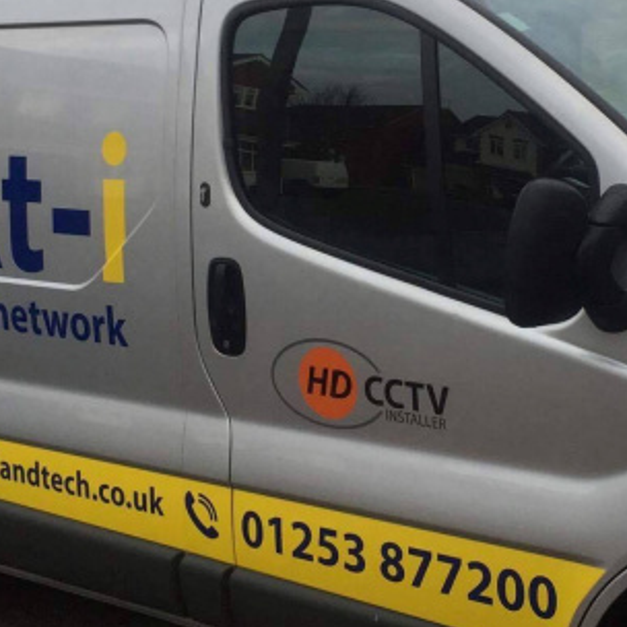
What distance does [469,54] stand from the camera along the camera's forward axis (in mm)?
3127

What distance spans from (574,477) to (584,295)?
0.43 metres

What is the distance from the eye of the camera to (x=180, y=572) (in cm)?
376

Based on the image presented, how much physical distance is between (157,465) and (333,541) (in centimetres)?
61

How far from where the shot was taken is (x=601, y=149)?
2926 millimetres

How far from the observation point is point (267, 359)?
352 cm

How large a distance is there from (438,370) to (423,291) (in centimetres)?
18

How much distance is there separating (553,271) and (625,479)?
0.50 metres

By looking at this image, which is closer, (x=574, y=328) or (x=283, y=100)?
(x=574, y=328)

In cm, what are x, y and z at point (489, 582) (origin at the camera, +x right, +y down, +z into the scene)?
(41, 62, 317)

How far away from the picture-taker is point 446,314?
10.3ft

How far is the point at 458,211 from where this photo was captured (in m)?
3.17

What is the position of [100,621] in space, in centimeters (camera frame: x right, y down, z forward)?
(-74, 107, 485)

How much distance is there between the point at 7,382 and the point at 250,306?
104 cm

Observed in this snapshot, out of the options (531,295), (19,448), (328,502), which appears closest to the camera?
(531,295)

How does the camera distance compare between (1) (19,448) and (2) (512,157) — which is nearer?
(2) (512,157)

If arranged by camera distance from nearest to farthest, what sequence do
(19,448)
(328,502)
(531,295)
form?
(531,295)
(328,502)
(19,448)

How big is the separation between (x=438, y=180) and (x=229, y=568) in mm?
1199

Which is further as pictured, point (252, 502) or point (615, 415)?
point (252, 502)

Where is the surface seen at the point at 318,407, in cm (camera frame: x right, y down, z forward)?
(1, 23, 344)

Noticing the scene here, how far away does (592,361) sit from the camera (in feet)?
9.66

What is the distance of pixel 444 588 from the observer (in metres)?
3.24

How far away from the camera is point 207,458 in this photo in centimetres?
368
